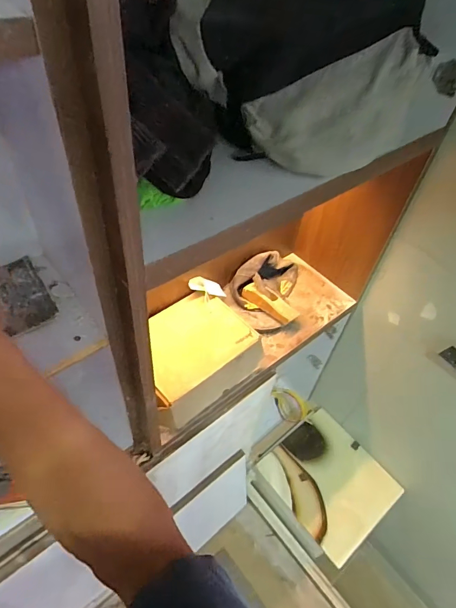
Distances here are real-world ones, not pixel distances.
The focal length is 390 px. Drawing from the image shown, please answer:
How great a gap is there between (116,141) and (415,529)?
1.750 metres

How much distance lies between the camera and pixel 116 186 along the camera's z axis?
32.6 cm

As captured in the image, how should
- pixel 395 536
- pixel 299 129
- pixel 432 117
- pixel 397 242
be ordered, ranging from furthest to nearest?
pixel 395 536
pixel 397 242
pixel 432 117
pixel 299 129

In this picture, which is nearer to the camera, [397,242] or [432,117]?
[432,117]

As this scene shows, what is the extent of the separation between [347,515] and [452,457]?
42.1 centimetres

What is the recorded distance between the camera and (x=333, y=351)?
129.6cm

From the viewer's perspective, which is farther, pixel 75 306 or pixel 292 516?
pixel 292 516

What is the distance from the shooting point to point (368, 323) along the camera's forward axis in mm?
1137

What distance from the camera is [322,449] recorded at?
1.427 metres

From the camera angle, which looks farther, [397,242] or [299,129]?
[397,242]

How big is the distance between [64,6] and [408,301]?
940 millimetres

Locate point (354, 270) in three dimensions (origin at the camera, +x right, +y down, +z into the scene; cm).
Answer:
(33.9, -8.9, 104.3)

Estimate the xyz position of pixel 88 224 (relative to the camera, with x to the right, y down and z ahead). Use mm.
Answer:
(-138, -79, 382)

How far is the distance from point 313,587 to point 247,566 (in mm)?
223

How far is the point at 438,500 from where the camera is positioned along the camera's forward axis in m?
1.337

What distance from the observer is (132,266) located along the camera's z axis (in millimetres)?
403

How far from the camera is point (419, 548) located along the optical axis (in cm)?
150.9

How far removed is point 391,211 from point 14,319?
78.4 cm

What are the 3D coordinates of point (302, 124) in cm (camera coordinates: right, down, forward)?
(9.6, -23.0, 50.1)

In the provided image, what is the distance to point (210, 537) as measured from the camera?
1.288 meters

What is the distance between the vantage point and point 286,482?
1351 millimetres

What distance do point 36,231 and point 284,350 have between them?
0.619 m

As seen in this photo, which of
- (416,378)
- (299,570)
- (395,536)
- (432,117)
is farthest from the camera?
(395,536)
